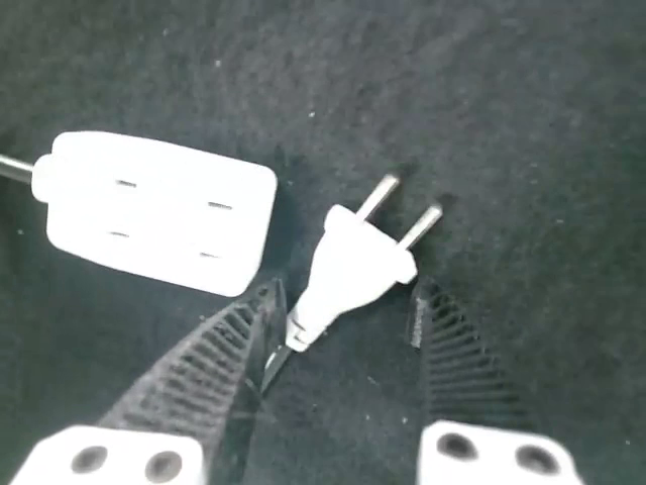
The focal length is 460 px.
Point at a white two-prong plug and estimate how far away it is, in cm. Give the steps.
Location: (353, 265)
Edges: (315, 251), (395, 284)
Size in the image = √((395 − 315)² + (284 − 251)²) = 87 px
Real size ≈ 2.2 cm
Distance = focal length × real size / size in the image = 460 × 2.2 / 87 = 11.6 cm
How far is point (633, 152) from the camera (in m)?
0.112
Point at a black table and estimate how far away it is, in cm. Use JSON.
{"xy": [525, 91], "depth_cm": 11.1}
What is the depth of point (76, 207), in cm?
10.7
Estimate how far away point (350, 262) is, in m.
0.114
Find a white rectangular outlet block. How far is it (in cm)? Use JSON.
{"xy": [156, 211], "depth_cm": 10.5}
